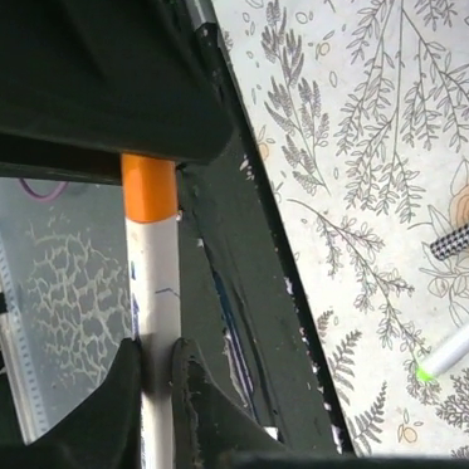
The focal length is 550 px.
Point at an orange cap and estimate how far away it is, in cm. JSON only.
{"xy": [148, 189], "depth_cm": 12.5}
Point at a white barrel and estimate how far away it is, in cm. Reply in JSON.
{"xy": [152, 283], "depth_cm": 13.4}
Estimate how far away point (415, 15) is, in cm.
23.7
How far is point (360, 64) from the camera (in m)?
0.262
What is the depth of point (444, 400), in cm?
25.4
